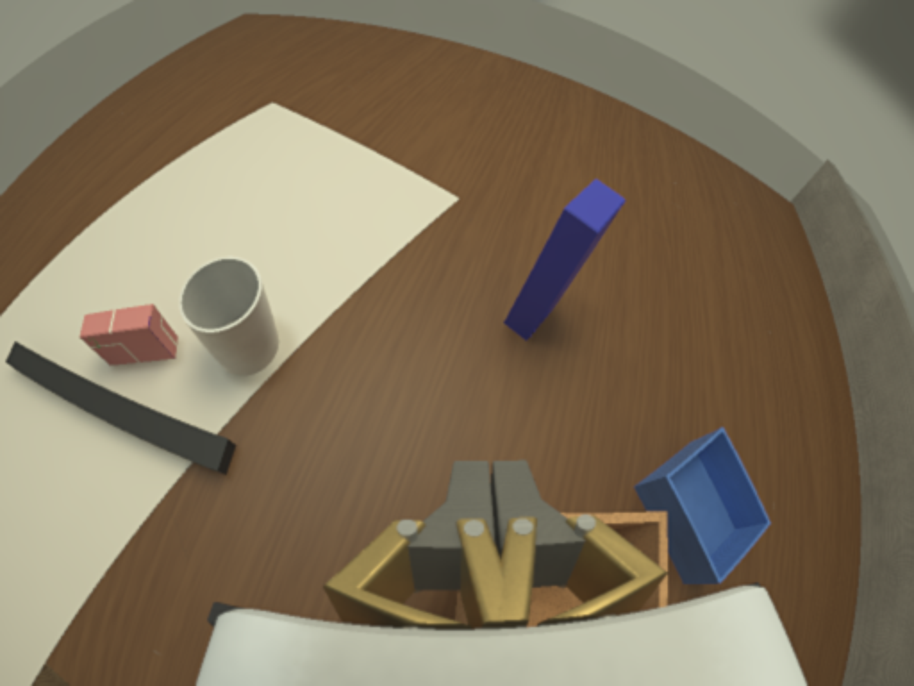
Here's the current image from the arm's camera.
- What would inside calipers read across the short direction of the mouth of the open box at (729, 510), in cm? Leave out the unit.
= 5.8
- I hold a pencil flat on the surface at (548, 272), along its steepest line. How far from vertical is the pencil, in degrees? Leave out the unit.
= 0
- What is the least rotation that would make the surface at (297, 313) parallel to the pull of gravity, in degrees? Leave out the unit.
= 90
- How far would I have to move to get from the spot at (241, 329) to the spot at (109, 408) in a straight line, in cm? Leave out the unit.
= 10.7
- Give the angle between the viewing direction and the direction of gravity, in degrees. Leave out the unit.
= 30
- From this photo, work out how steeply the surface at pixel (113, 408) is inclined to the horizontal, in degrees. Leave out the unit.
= 0
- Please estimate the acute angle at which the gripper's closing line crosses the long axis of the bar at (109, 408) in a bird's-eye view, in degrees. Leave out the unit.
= 11
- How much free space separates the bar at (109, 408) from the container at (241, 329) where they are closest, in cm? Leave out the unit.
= 3.8
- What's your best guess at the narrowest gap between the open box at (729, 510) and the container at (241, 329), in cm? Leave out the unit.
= 23.0
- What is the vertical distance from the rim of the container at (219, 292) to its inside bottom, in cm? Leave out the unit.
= 5.3
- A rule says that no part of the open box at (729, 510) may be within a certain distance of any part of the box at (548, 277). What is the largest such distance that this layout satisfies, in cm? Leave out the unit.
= 11.7
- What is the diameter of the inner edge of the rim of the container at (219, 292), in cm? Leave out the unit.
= 4.2
